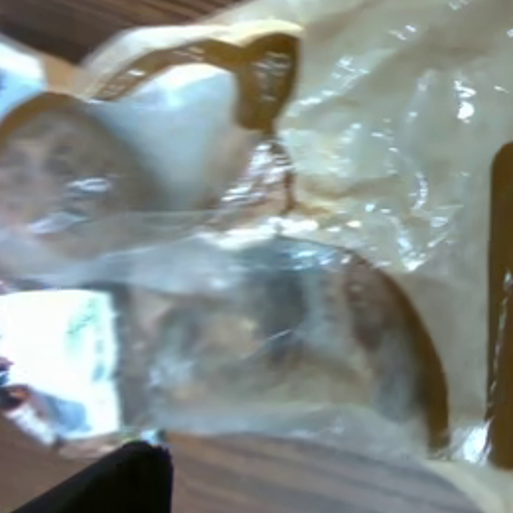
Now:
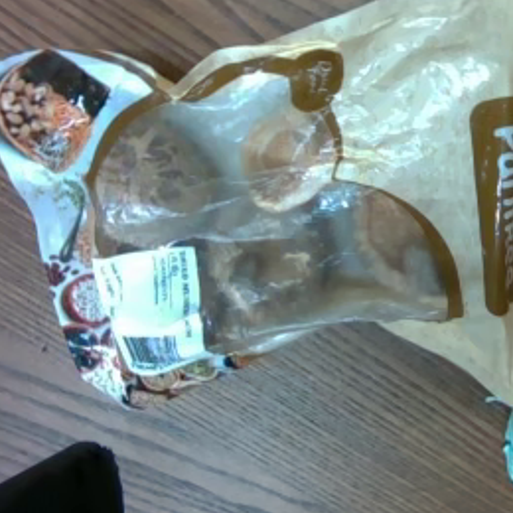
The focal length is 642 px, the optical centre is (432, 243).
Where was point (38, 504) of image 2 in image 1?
on the gripper
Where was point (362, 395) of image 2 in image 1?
out of view
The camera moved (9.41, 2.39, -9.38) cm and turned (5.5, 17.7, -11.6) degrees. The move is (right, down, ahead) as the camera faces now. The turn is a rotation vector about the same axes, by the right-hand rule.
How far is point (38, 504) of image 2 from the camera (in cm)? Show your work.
In image 1: it moves with the camera, so can't triangulate
Depth by eye ~ 7.6 cm
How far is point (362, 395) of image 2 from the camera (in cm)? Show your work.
In image 1: out of view, so can't triangulate
Depth by eye ~ 27.0 cm
